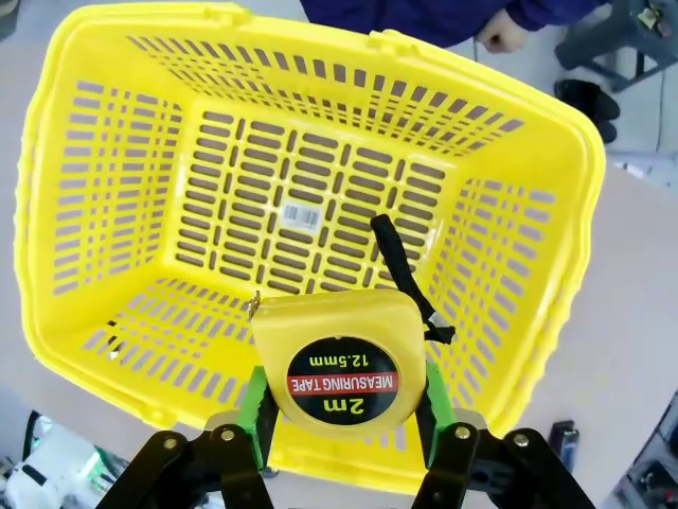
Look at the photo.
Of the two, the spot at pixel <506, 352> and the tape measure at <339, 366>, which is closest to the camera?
The tape measure at <339, 366>.
